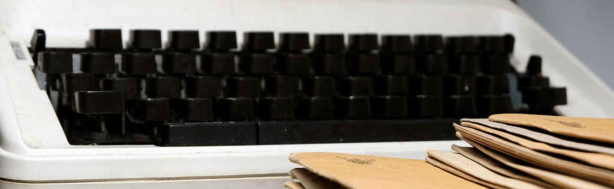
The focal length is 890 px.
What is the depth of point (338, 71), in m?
0.473
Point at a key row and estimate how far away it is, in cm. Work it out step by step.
Pixel: (280, 63)
Opposite edges: (37, 63), (508, 66)
Size in the image = √((508 − 37)² + (66 − 63)²) = 471 px
Actual size ≈ 24.7 cm
Depth = focal length × actual size ÷ size in the image = 890 × 24.7 ÷ 471 = 46.7 cm
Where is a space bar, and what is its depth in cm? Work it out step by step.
Pixel: (303, 131)
Opposite edges: (161, 135), (453, 128)
Size in the image = √((453 − 161)² + (135 − 128)²) = 292 px
Actual size ≈ 14.2 cm
Depth = focal length × actual size ÷ size in the image = 890 × 14.2 ÷ 292 = 43.3 cm
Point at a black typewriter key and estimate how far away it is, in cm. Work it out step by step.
Pixel: (208, 133)
Opposite edges: (160, 133), (256, 133)
Size in the image = 256 − 160 = 96 px
Actual size ≈ 4.5 cm
Depth = focal length × actual size ÷ size in the image = 890 × 4.5 ÷ 96 = 41.7 cm
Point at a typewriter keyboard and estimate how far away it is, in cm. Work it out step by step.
Pixel: (280, 88)
Opposite edges: (41, 88), (560, 88)
Size in the image = 560 − 41 = 519 px
Actual size ≈ 26.3 cm
Depth = focal length × actual size ÷ size in the image = 890 × 26.3 ÷ 519 = 45.1 cm
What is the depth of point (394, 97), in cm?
45.6
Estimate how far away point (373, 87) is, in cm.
47.4
